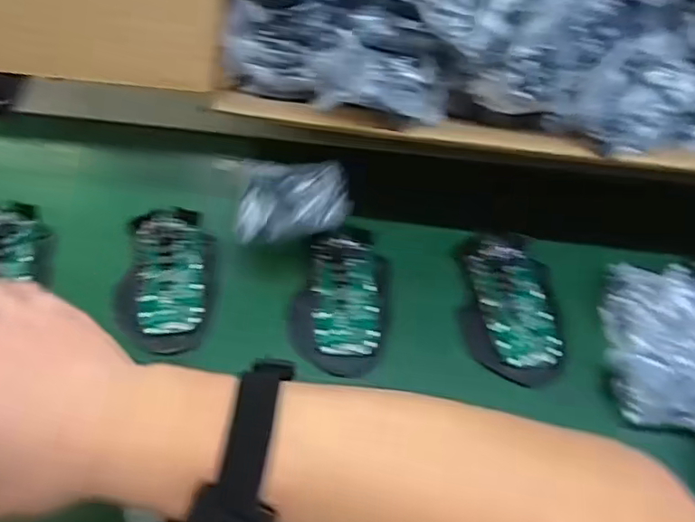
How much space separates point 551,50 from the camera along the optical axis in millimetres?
382

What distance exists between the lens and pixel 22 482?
0.265 meters

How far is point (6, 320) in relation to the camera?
28.7 centimetres

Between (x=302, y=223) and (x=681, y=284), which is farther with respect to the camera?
(x=681, y=284)

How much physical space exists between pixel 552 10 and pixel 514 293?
0.672 feet

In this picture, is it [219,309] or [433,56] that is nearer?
[433,56]

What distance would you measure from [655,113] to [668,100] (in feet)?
0.033

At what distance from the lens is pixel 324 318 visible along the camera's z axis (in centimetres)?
44.7

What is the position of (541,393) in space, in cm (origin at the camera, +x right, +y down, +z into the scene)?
(13.1, 8.9, 44.4)

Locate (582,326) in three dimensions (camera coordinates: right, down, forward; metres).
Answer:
(0.168, 0.045, 0.465)

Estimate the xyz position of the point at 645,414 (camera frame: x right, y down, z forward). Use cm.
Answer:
(19.1, 9.7, 42.5)

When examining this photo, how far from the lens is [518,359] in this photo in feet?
1.470

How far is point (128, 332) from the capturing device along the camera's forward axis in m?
0.434

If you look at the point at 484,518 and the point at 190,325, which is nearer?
the point at 484,518

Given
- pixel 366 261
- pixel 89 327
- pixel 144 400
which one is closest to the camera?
pixel 144 400

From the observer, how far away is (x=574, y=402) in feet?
1.435

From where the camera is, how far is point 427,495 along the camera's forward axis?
0.246 metres

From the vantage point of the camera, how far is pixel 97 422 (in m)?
0.262

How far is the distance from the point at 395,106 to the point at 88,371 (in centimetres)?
22.6

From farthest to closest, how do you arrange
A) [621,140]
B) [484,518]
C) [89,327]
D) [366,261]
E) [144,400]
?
[366,261] > [621,140] > [89,327] > [144,400] > [484,518]

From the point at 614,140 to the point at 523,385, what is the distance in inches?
7.05

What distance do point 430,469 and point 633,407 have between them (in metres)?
0.237
